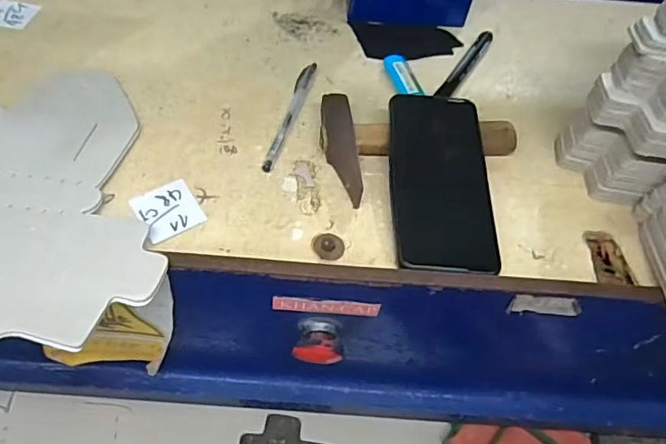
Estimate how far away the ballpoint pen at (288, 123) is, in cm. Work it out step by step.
Opposite edges: (312, 63), (267, 173)
True size parallel to the image plane ≈ 11.0 cm
Apparent size = √((312 - 267)² + (173 - 63)²) = 119 px
Focal length ≈ 520 px
Distance = focal length · true size / apparent size = 520 · 11.0 / 119 = 48.1 cm
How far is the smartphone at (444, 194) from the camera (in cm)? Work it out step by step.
Opposite edges: (430, 95), (450, 270)
True size parallel to the image plane ≈ 14.0 cm
Apparent size = √((450 - 430)² + (270 - 95)²) = 176 px
Distance = focal length · true size / apparent size = 520 · 14.0 / 176 = 41.4 cm
